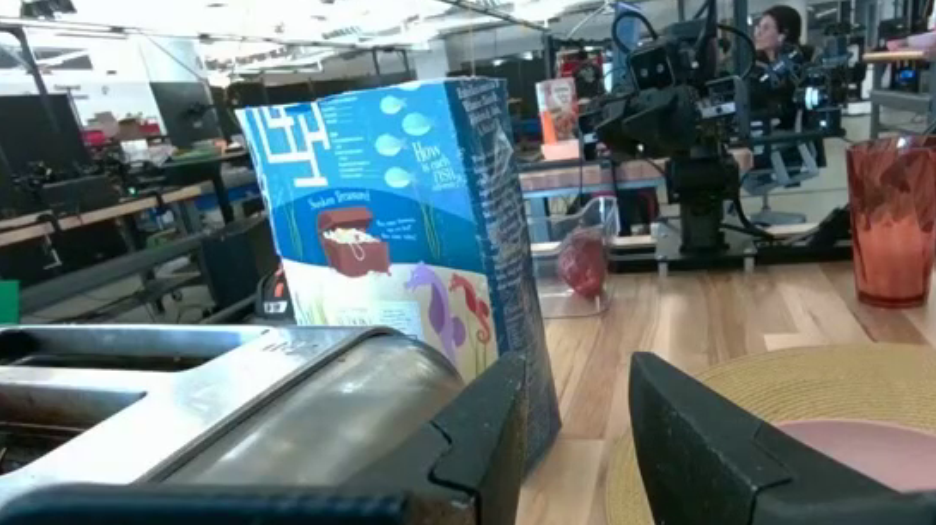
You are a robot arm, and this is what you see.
Query: Scanning this image left to right, as in English, would you reach the pink plate located at (917,462) after or before the centre? Return JSON.
Result: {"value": "after"}
Query: Which side of the image centre is crowded by the pink plate located at (917,462), left or right? Return JSON.
Result: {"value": "right"}
